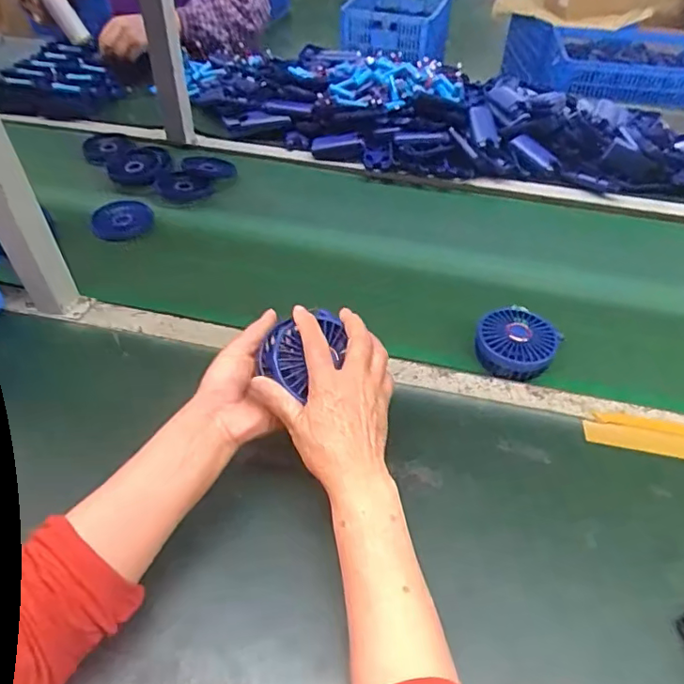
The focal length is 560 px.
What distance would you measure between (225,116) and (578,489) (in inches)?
33.57

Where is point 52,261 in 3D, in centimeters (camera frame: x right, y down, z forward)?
(-33.7, -9.3, 64.7)

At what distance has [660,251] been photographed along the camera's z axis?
782 millimetres

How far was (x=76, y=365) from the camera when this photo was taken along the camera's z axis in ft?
2.105

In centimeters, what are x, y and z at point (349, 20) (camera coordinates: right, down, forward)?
(3.2, -147.4, 255.2)

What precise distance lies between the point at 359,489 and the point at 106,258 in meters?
0.554

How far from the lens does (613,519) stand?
1.698ft

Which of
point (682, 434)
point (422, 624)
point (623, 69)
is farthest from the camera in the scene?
point (623, 69)

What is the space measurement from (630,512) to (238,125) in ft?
2.798

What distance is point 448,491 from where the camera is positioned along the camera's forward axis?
1.764 feet

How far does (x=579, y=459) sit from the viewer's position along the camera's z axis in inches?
21.91

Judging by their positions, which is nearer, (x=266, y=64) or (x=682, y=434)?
(x=682, y=434)

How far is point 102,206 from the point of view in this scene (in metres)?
0.819

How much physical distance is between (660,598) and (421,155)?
28.13 inches

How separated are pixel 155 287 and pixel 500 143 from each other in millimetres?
610

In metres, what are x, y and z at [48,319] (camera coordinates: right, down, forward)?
(-0.353, -0.027, 0.669)

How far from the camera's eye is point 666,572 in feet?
1.592

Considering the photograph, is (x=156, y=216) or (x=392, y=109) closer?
(x=156, y=216)

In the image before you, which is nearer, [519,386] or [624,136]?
[519,386]

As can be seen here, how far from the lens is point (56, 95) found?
3.336 feet

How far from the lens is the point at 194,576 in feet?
1.677

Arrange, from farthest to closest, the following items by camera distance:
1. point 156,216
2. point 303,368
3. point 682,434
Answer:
point 156,216 > point 682,434 > point 303,368

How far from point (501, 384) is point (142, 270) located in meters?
0.517
